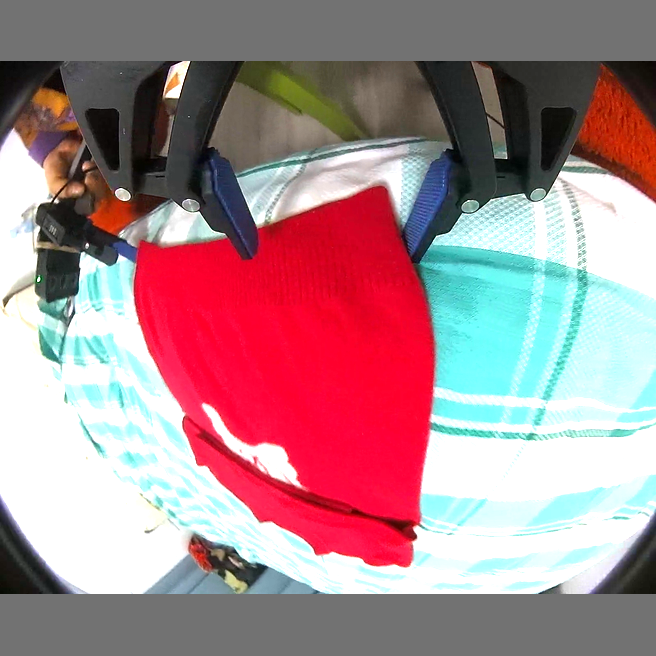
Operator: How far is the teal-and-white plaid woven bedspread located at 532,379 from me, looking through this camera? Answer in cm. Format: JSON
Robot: {"estimate_cm": 9.0}
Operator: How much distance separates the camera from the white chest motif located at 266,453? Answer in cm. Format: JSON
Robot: {"estimate_cm": 21.5}
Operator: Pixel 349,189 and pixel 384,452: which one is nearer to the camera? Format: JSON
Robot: {"estimate": "pixel 349,189"}
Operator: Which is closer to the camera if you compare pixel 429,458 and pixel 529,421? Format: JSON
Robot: {"estimate": "pixel 529,421"}
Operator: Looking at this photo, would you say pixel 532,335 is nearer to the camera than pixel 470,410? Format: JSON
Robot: {"estimate": true}
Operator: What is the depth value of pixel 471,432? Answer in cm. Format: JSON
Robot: {"estimate_cm": 11.4}
